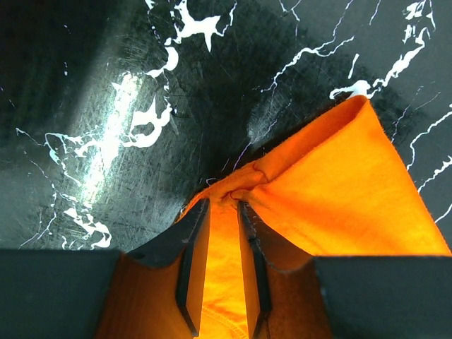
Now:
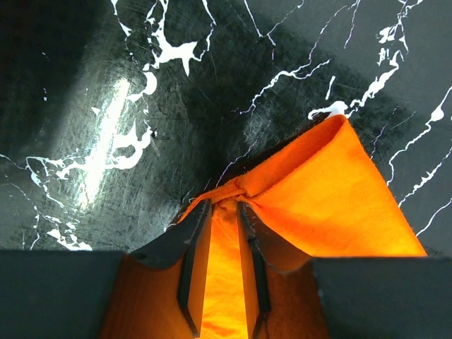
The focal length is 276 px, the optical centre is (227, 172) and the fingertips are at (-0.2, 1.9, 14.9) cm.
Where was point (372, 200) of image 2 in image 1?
[391, 184]
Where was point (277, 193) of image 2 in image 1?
[296, 173]
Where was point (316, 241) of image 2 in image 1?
[335, 228]
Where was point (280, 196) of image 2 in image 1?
[298, 177]
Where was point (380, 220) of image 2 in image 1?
[398, 206]
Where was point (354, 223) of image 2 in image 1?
[372, 209]
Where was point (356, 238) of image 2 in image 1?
[373, 225]
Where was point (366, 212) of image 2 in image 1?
[384, 197]
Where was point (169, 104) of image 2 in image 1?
[190, 80]
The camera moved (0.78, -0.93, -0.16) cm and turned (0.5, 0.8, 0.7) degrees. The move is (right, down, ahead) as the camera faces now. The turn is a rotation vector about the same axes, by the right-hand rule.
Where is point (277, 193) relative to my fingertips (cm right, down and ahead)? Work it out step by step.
In image 1: (296, 173)
Lens distortion: small
Corrected for the turn = (296, 173) rotated by (-0.5, -0.8, -0.7) degrees = (292, 175)
Shift in y = 175 - 193 = -18 px
Pixels from centre = 175 - 172 = 3 px
Depth = (focal length * move down - pixels from centre * move ahead) / shift = (276 * (-0.93) - 3 * (-0.16)) / (-18) = (-256.68 - (-0.48)) / (-18) = -256.2 / (-18) = 14.2 cm
Right of the camera = (x - centre x) * depth / focal length = (277 - 227) * 14.2 / 276 = 2.6 cm
Down from the camera = (y - centre y) * depth / focal length = (193 - 172) * 14.2 / 276 = 1.1 cm
Offset = (right, down, depth) - fingertips = (2.6, 1.1, 14.2) - (-0.2, 1.9, 14.9) = (2.8, -0.8, -0.7) cm
Is that point where the fingertips would close? maybe
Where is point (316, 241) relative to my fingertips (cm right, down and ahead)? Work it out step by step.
In image 1: (335, 228)
Lens distortion: small
Corrected for the turn = (335, 228) rotated by (-0.5, -0.8, -0.7) degrees = (331, 229)
Shift in x = 331 - 316 = 15 px
Pixels from centre = 331 - 227 = 104 px
Depth = (focal length * move right - pixels from centre * move ahead) / shift = (276 * 0.78 - 104 * (-0.16)) / 15 = (215.28 - (-16.64)) / 15 = 231.92 / 15 = 15.5 cm
Right of the camera = (x - centre x) * depth / focal length = (316 - 227) * 15.5 / 276 = 5.0 cm
Down from the camera = (y - centre y) * depth / focal length = (241 - 172) * 15.5 / 276 = 3.9 cm
Offset = (right, down, depth) - fingertips = (5.0, 3.9, 15.5) - (-0.2, 1.9, 14.9) = (5.2, 2.0, 0.6) cm
Is that point where the fingertips would close? no
